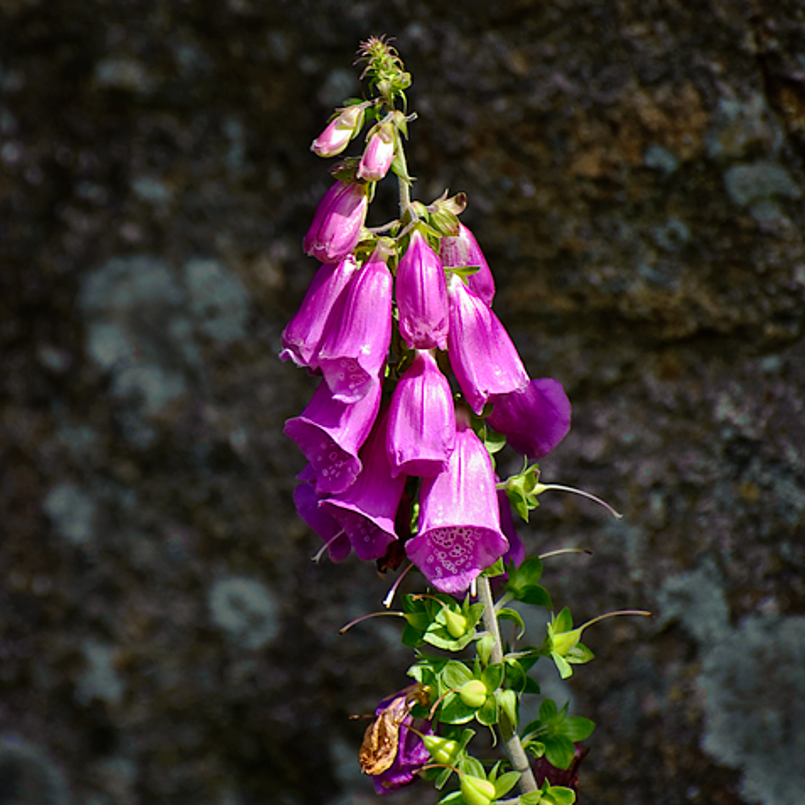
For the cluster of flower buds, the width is eight centimetres.
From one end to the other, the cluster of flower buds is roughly fifteen centimetres.
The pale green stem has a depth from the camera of forty-four centimetres.
